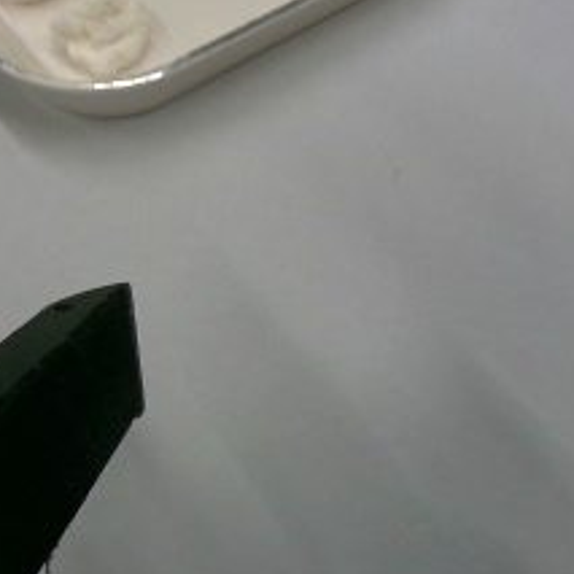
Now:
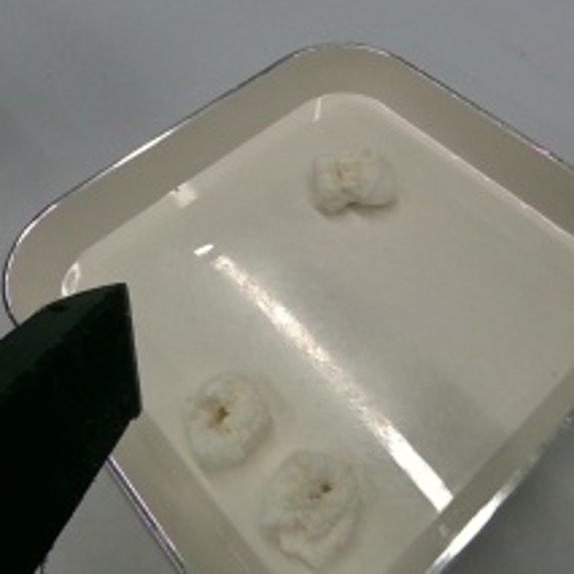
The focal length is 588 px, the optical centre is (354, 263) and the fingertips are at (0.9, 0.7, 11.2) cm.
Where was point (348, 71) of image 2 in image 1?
out of view
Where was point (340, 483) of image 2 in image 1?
[132, 11]
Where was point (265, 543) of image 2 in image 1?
[53, 56]
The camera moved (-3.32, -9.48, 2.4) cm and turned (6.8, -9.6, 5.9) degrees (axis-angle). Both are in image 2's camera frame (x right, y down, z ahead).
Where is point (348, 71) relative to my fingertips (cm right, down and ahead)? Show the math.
In image 1: out of view, so can't triangulate
Depth ≈ 21.8 cm
Right of the camera = (x - centre x) * depth / focal length = (348 - 354) * 21.8 / 588 = -0.2 cm
Down from the camera = (y - centre y) * depth / focal length = (71 - 263) * 21.8 / 588 = -7.1 cm
Offset = (right, down, depth) - fingertips = (-0.2, -7.1, 21.8) - (0.9, 0.7, 11.2) = (-1.1, -7.8, 10.6) cm
Would closing now pinch that exact spot? no
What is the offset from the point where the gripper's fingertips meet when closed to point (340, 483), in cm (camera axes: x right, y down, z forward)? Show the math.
In image 1: (132, 11)
Lens distortion: small
Corrected for the turn = (132, 11) rotated by (-6.8, 9.6, -5.9) degrees = (226, 117)
Disparity in y = 117 - 483 = -366 px
Pixels from centre = 117 - 263 = -146 px
Depth = (focal length * move down - pixels from centre * move ahead) / disparity = (588 * (-9.48) - (-146) * 2.4) / (-366) = (-5574.24 - (-350.4)) / (-366) = -5223.84 / (-366) = 14.3 cm
Right of the camera = (x - centre x) * depth / focal length = (340 - 354) * 14.3 / 588 = -0.3 cm
Down from the camera = (y - centre y) * depth / focal length = (483 - 263) * 14.3 / 588 = 5.4 cm
Offset = (right, down, depth) - fingertips = (-0.3, 5.4, 14.3) - (0.9, 0.7, 11.2) = (-1.2, 4.7, 3.1) cm
Would closing now pinch that exact spot? no
